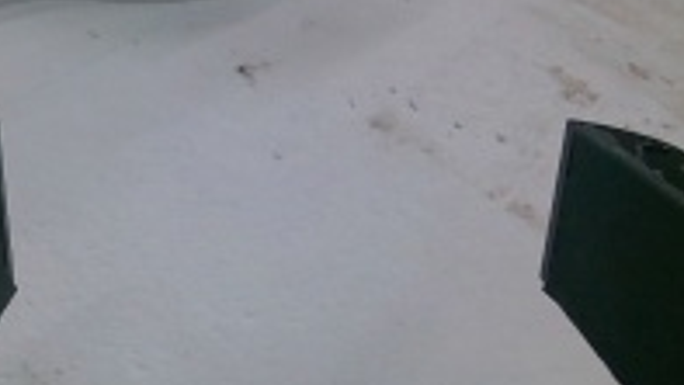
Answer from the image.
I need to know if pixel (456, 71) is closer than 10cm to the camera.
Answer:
No
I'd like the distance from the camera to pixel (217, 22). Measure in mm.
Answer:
280mm
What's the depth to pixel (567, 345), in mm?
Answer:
206mm
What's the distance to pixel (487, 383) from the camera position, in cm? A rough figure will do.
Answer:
19cm
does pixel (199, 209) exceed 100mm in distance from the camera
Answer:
Yes
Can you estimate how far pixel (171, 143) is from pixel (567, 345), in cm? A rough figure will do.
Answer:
12cm
